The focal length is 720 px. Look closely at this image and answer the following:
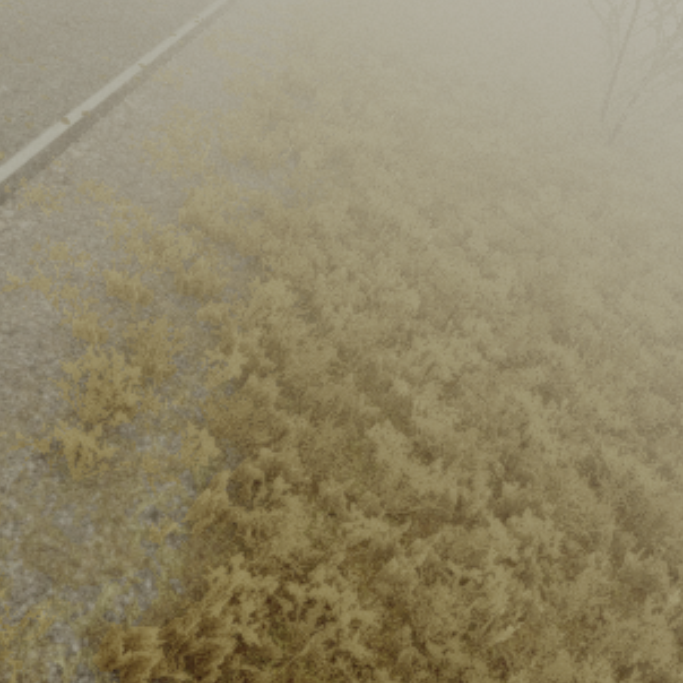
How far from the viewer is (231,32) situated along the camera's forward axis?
14.6 m

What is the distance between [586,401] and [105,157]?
22.2ft

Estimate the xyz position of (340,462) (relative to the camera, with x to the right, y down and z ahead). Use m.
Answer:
(-0.05, 1.10, 7.46)

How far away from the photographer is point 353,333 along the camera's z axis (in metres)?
8.65

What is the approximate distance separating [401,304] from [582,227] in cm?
528

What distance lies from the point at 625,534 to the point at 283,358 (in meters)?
3.69

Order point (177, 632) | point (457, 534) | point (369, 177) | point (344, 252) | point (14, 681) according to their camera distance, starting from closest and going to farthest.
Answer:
point (14, 681) → point (177, 632) → point (457, 534) → point (344, 252) → point (369, 177)

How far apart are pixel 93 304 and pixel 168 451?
6.20 feet

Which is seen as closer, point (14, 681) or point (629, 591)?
point (14, 681)

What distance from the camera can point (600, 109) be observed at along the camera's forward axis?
61.2ft

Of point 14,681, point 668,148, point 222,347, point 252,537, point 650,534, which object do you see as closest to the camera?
point 14,681

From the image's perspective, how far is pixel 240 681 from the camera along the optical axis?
5.40 meters

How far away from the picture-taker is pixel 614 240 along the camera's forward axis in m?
13.6

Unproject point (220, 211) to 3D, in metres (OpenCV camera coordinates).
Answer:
(-1.55, -1.68, 8.99)

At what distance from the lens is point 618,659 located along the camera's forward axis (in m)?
6.99

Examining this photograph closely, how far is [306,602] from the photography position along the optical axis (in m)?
6.26

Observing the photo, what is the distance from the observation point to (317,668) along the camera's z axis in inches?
231

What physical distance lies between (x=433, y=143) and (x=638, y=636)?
869 cm

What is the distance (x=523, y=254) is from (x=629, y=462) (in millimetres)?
4295

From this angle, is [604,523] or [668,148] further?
[668,148]

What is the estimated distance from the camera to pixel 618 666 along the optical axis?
22.4ft

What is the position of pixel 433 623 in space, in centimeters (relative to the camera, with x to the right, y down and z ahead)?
(64, 203, 613)

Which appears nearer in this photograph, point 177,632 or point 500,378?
point 177,632
